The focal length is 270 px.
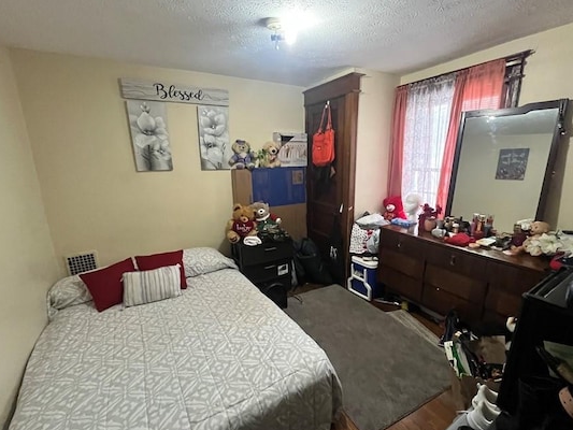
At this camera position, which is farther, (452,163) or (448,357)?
(452,163)

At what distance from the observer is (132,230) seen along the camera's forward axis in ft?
8.23

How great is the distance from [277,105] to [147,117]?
1294mm

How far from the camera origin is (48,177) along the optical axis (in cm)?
218

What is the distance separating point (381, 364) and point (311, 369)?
815 mm

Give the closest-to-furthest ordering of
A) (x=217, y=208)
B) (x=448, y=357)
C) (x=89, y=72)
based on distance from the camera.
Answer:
(x=448, y=357), (x=89, y=72), (x=217, y=208)

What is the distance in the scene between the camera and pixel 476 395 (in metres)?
1.07

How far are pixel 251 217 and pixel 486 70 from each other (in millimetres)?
2343

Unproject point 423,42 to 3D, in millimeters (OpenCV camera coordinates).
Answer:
(978, -1226, 1897)

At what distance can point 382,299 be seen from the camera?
8.74ft

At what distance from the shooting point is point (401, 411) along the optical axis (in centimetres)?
149

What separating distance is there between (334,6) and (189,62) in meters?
1.37

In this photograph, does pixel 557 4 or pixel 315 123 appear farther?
pixel 315 123

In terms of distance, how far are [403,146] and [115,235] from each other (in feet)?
9.39

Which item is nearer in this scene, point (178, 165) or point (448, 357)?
point (448, 357)

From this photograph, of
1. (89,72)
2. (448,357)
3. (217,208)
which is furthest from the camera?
(217,208)

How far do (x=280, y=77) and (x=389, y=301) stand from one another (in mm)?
2516

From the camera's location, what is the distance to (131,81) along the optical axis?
2.31 m

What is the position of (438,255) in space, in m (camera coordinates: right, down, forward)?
(1.21, 0.32, 2.07)

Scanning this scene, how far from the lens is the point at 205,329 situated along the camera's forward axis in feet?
5.25

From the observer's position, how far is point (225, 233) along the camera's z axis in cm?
291

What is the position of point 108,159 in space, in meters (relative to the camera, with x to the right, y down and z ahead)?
(-1.50, -0.46, 2.34)

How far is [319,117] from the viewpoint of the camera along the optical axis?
117 inches
